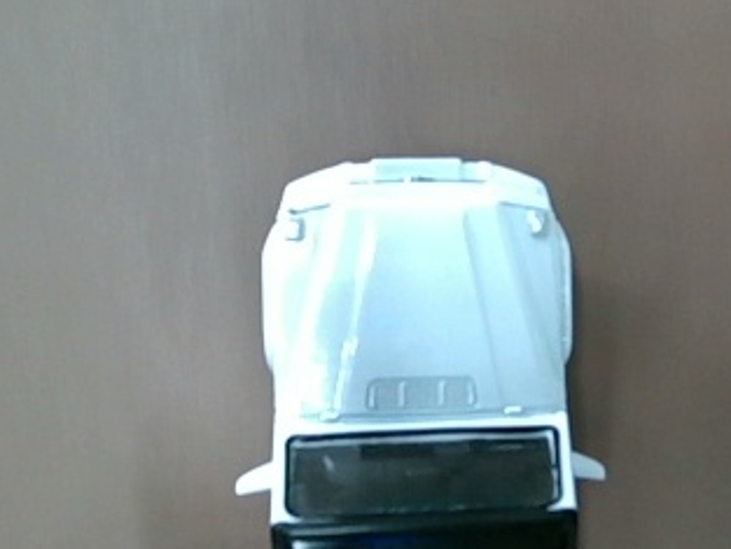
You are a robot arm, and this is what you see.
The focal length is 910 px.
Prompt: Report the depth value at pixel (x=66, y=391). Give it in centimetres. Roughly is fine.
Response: 17 cm.

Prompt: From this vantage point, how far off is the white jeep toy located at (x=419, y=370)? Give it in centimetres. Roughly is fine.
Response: 14 cm or so.

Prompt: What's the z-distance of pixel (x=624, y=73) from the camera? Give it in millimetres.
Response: Approximately 164 mm.

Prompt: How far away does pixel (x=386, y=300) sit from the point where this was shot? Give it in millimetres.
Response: Depth: 141 mm.

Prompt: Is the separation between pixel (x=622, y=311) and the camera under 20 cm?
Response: Yes

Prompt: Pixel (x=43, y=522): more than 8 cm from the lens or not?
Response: Yes

